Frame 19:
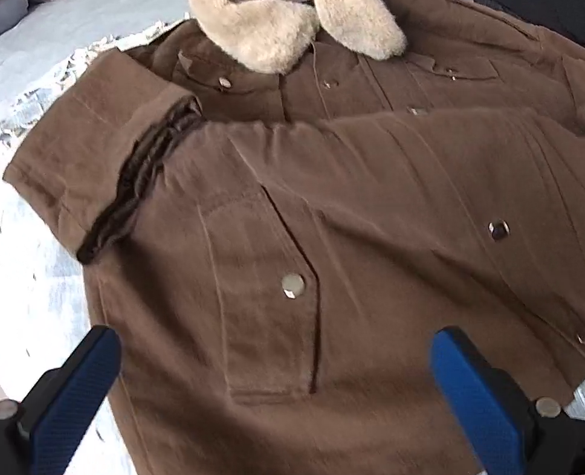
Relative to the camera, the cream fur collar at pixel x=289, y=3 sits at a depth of 35 centimeters.
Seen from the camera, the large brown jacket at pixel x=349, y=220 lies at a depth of 22 centimeters.
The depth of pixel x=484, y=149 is 19 centimeters.
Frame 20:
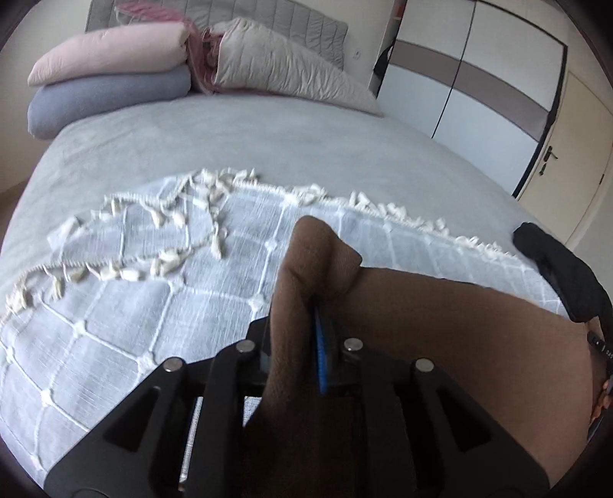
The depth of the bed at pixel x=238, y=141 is 36 centimeters.
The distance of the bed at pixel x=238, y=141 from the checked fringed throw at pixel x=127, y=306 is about 32 centimeters.
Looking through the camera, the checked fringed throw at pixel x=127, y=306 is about 11 centimeters away.
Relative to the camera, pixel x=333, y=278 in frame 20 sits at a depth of 14 centimeters.
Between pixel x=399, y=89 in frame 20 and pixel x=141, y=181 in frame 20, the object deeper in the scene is pixel x=399, y=89 in frame 20.
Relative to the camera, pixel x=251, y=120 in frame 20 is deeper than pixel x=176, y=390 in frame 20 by 43 centimeters.
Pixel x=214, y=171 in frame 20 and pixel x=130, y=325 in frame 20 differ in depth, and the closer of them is pixel x=130, y=325 in frame 20.
